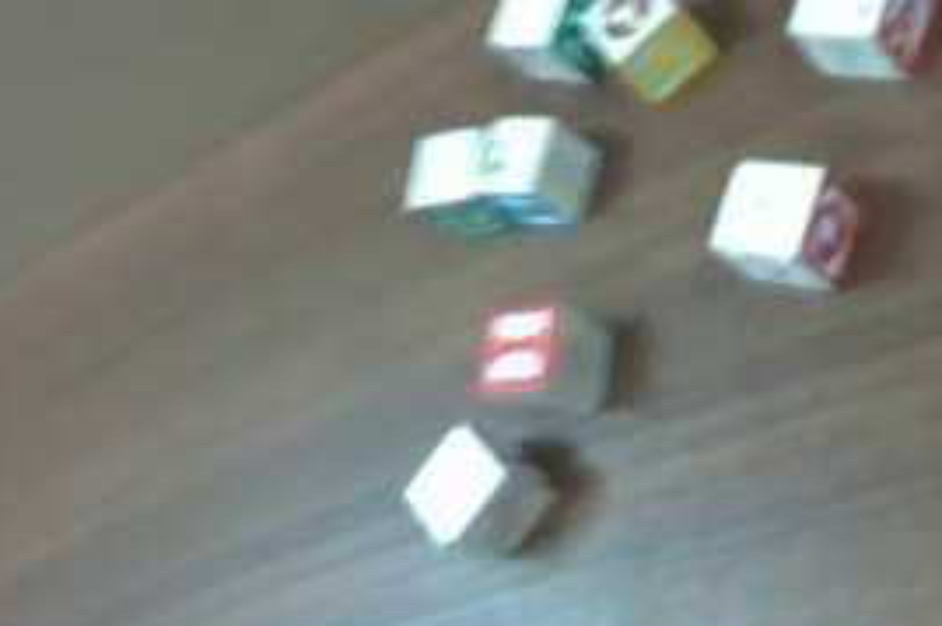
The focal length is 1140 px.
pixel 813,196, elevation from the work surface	3.0 centimeters
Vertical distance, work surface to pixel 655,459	0.0 centimeters
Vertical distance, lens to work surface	30.1 centimeters
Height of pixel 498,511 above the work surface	2.2 centimeters
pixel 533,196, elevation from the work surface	2.3 centimeters
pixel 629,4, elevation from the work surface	3.0 centimeters
